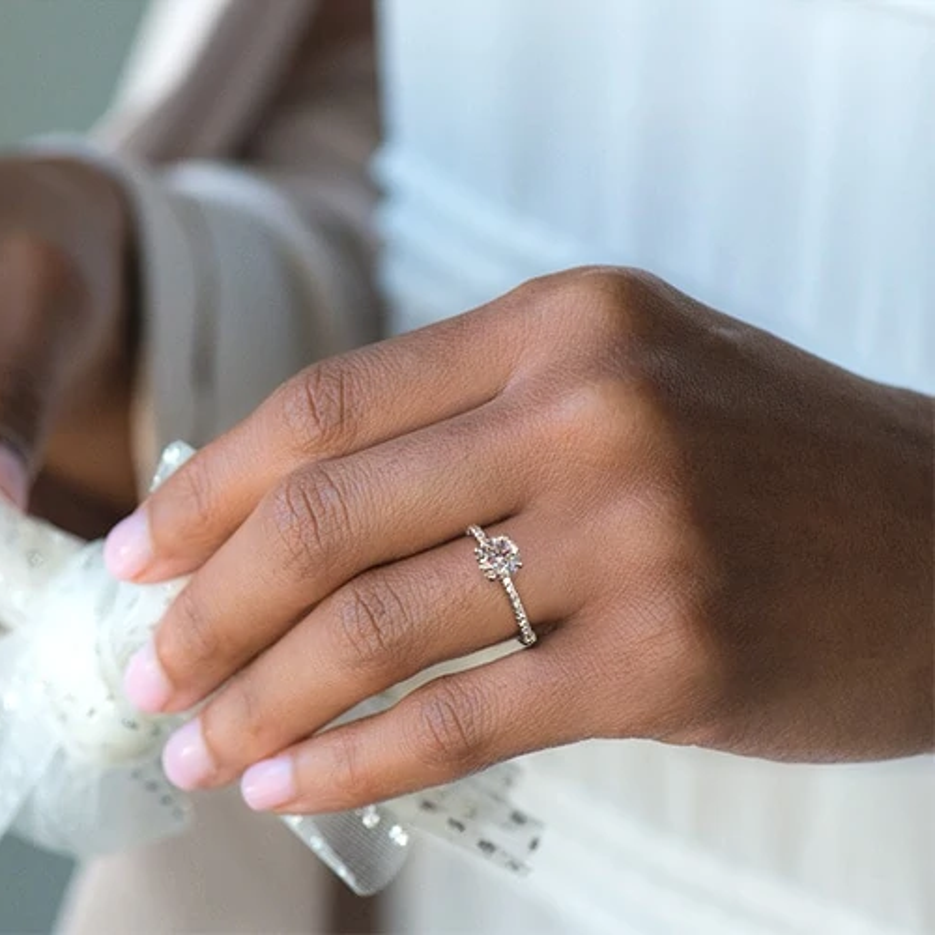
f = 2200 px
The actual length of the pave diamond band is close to 19 millimeters.
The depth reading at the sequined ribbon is 368 millimeters.
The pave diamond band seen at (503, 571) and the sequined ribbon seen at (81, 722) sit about 89 millimeters from each other.
